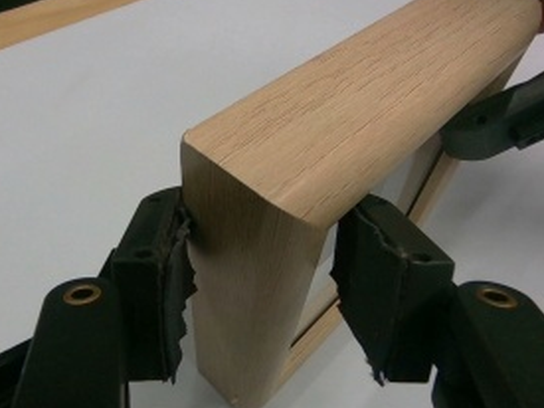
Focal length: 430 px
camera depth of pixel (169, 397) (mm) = 163
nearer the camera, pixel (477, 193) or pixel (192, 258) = pixel (192, 258)
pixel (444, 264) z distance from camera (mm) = 71
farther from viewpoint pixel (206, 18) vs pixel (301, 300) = pixel (206, 18)
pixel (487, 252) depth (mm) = 238
